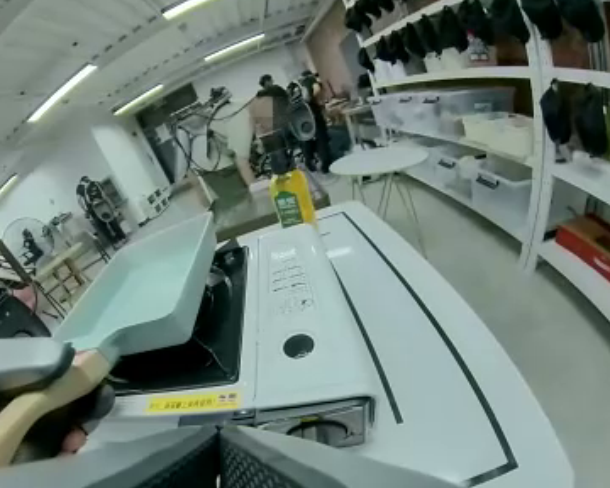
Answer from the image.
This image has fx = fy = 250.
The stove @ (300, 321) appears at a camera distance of 8.0 inches.
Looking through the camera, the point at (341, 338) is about 7.2 inches away.
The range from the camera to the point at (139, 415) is 5.5 inches.
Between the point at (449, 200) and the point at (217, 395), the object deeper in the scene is the point at (449, 200).
